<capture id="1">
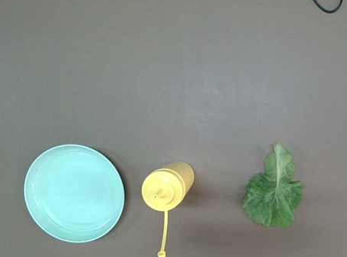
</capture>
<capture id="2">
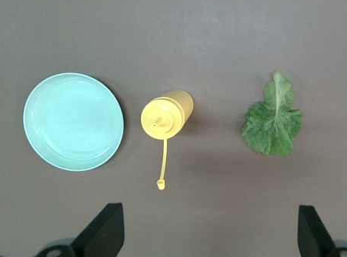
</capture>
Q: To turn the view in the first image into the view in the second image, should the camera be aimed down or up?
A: down
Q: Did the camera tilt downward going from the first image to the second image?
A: yes
